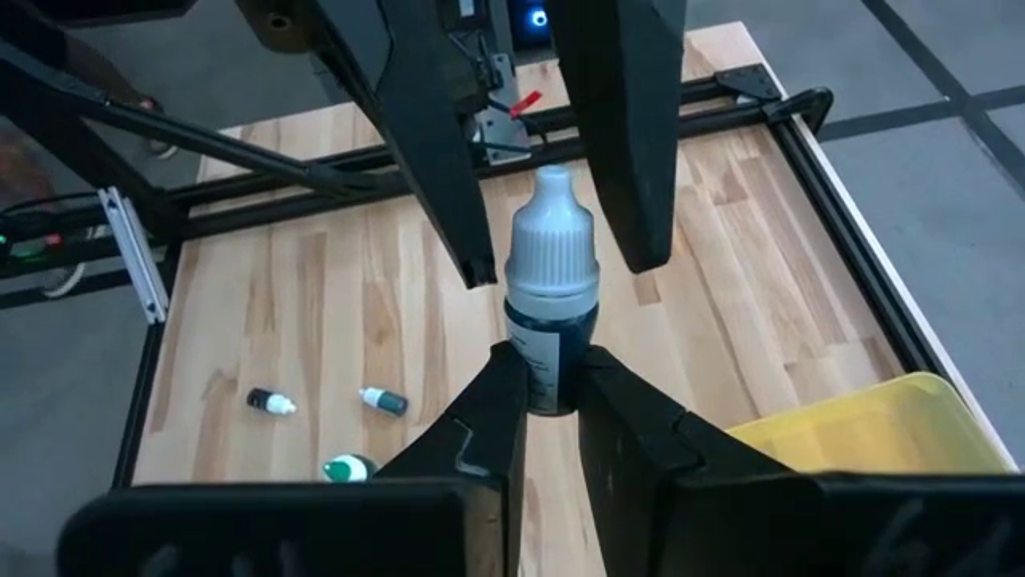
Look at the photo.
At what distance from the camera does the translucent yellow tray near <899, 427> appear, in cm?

It's 43.2 cm away.

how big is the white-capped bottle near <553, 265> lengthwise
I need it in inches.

1.9 in.

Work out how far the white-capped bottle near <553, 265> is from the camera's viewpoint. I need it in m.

Approximately 0.089 m.

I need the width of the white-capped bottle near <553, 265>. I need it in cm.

Something like 1.6 cm.

